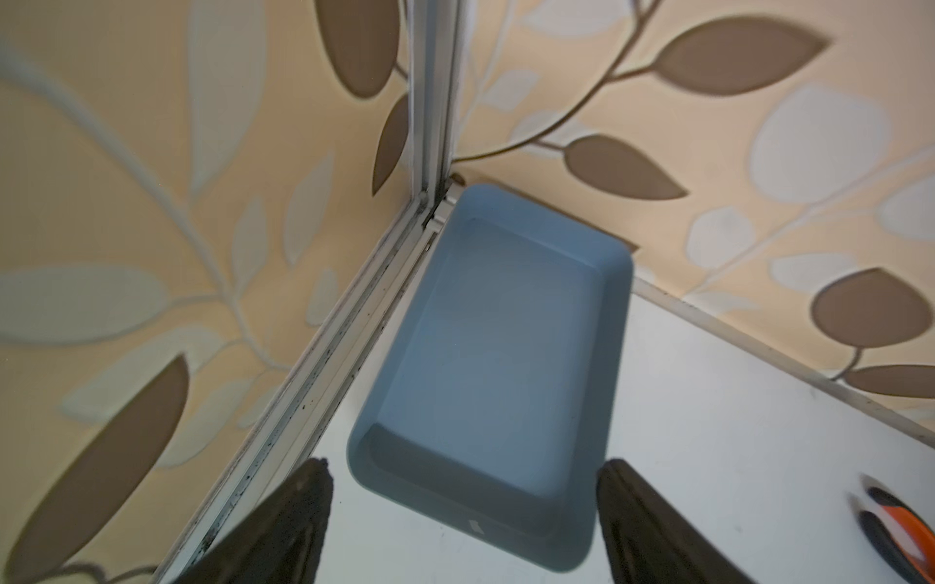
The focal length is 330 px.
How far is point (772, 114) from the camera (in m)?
0.247
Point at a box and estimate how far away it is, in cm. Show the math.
Position in the image: (486, 354)
Opposite edges: (454, 528), (587, 225)
Size in the image = √((587 - 454)² + (528 - 225)²) = 331 px
Actual size ≈ 29.4 cm
Depth = focal length · actual size / size in the image = 330 · 29.4 / 331 = 29.3 cm
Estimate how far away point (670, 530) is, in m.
0.066
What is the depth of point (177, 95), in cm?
12.7
